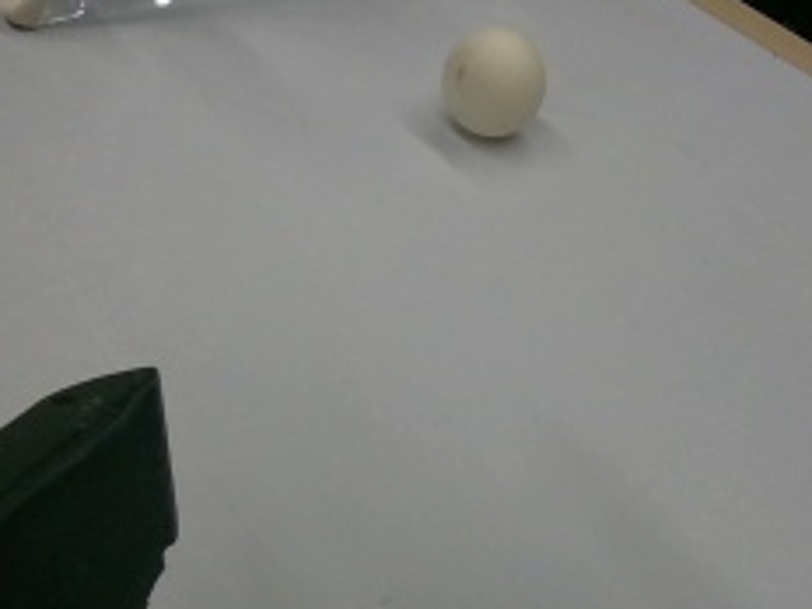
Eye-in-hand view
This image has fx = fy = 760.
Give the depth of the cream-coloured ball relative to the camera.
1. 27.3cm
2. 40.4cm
1.
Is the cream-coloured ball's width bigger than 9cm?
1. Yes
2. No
2.
